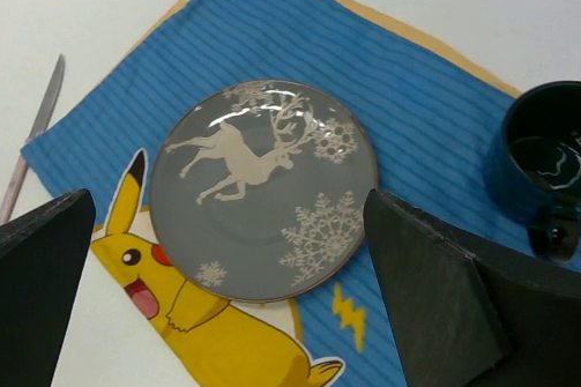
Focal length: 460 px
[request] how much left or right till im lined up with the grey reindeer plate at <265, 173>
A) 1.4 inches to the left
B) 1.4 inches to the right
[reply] B
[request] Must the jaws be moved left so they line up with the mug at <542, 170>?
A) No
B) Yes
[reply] A
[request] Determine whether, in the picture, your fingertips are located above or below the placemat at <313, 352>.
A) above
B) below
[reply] A
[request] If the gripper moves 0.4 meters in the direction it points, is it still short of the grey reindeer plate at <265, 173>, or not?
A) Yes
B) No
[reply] B
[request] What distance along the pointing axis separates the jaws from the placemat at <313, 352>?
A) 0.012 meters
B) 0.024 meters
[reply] B
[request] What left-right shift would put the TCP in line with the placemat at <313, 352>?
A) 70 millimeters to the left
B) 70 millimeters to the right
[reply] B
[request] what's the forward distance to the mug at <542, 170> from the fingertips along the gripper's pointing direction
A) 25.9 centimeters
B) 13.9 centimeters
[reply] B
